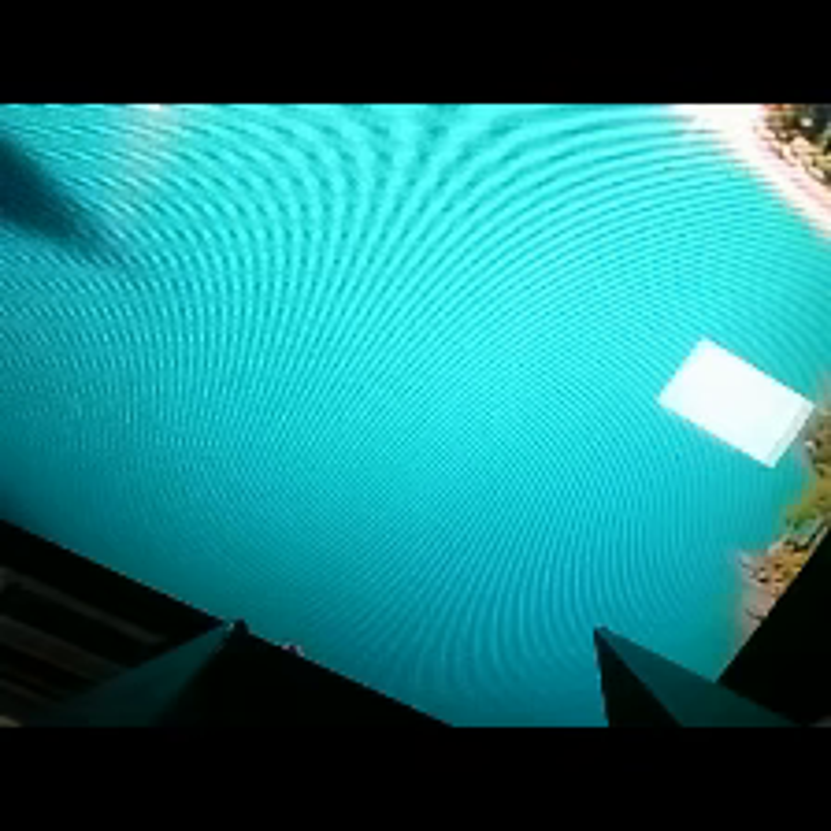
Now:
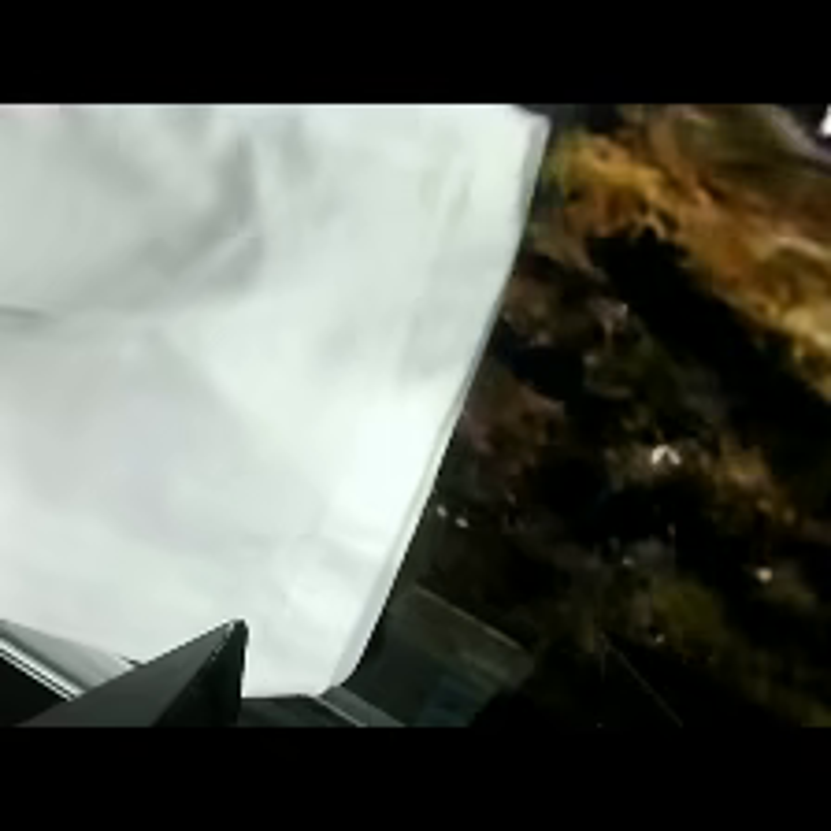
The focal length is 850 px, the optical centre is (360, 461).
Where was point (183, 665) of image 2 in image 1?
on the gripper
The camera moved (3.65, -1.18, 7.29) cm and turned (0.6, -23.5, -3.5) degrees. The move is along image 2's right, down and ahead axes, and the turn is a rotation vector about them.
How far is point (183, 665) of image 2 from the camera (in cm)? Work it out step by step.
In image 1: it moves with the camera, so can't triangulate
Depth ≈ 16.4 cm
